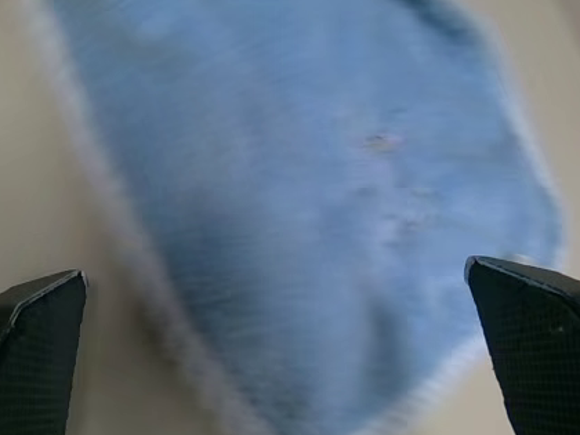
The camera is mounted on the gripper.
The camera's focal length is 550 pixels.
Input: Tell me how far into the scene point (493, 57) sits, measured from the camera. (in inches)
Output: 11.6in
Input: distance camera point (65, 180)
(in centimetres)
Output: 10.4cm
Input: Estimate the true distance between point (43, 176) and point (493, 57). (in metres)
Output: 0.254m
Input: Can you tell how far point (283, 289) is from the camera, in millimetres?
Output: 126mm
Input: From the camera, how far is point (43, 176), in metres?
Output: 0.102m
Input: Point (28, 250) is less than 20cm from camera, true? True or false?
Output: true
